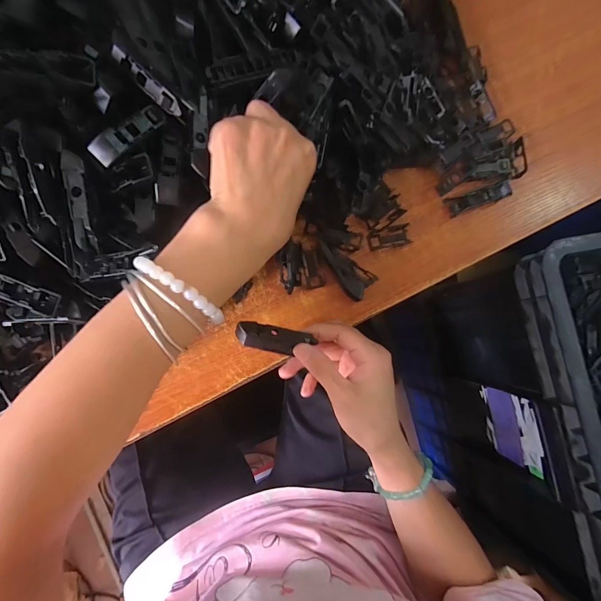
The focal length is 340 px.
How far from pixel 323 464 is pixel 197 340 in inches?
8.83

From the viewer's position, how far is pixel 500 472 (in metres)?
0.465

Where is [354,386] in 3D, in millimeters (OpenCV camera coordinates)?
(42, 67, 263)

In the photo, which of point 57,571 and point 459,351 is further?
point 459,351

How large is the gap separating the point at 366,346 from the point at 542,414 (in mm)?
219

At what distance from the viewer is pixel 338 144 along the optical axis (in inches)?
11.35

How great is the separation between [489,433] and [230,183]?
0.491 m

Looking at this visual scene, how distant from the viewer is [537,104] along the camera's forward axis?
0.355m

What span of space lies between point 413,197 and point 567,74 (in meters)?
0.220

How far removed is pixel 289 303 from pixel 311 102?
17.0 cm

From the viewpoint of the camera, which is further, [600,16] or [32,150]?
[600,16]

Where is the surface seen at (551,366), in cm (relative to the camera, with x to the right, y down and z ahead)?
(25.7, 6.8, 34.6)

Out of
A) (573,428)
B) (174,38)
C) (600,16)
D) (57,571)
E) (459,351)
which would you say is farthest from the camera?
(459,351)

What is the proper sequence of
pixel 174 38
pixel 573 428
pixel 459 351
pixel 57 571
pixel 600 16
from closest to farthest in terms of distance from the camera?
pixel 57 571 → pixel 174 38 → pixel 573 428 → pixel 600 16 → pixel 459 351

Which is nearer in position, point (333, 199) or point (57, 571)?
point (57, 571)

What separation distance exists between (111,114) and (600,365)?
2.565ft

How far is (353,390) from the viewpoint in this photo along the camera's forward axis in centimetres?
26.3

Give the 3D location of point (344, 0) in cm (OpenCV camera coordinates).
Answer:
(3.8, -25.8, 29.0)

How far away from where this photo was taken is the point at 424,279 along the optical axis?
0.328 m

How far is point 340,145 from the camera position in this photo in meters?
0.289

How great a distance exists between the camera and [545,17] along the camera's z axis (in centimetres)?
37.3

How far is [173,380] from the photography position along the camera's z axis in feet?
0.996

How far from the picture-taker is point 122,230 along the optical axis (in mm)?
246
